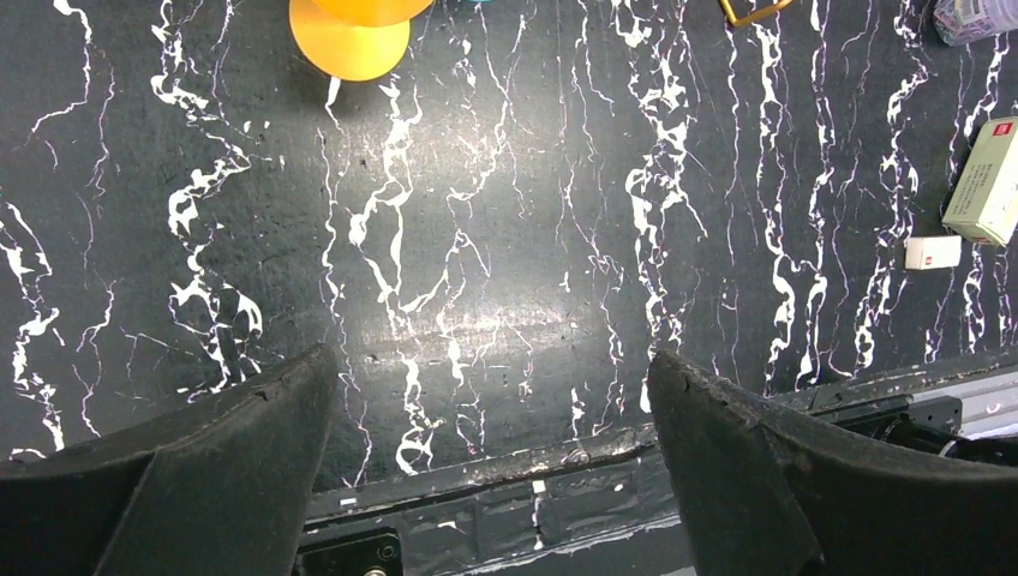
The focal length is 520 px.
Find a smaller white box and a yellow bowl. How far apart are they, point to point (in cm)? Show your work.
Smaller white box: at (934, 251), depth ≈ 50.7 cm
Yellow bowl: at (354, 53), depth ≈ 33.5 cm
Gap in the image plane ≈ 53.7 cm
Depth gap = 50.7 - 33.5 = 17.2 cm
Distance = √(gap in the image plane² + depth gap²) = √(53.7² + 17.2²) = 56.4 cm
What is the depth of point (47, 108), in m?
0.292
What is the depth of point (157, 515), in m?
0.071
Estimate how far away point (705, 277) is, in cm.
44.4
